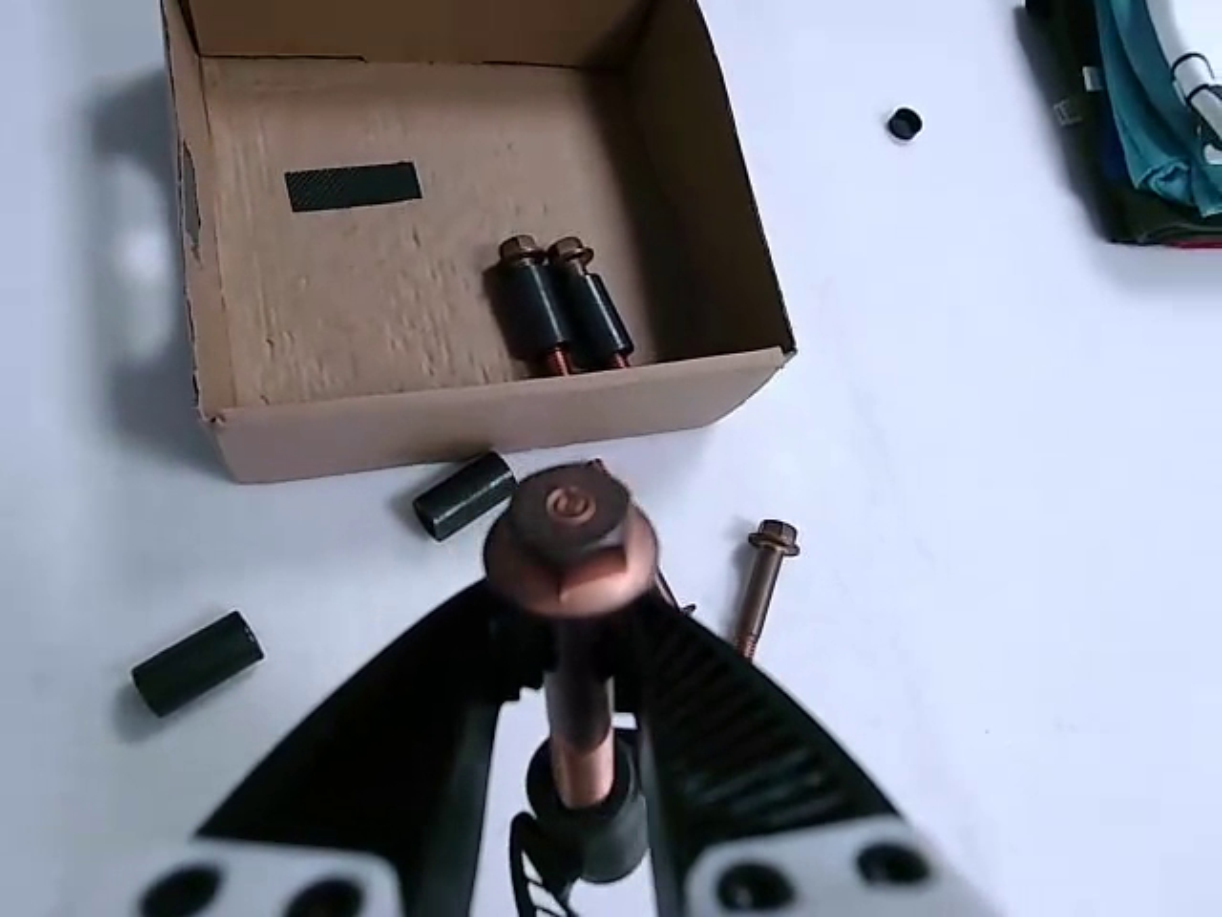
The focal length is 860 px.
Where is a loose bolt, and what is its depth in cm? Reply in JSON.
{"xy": [762, 583], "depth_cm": 32.4}
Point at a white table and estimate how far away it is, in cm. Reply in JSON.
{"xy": [993, 575], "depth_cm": 36.5}
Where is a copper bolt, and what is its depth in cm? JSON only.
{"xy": [568, 526], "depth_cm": 11.1}
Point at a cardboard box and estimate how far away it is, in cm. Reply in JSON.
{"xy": [480, 409], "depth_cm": 27.0}
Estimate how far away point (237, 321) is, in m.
0.313
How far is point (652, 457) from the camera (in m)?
0.341
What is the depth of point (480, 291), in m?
0.341
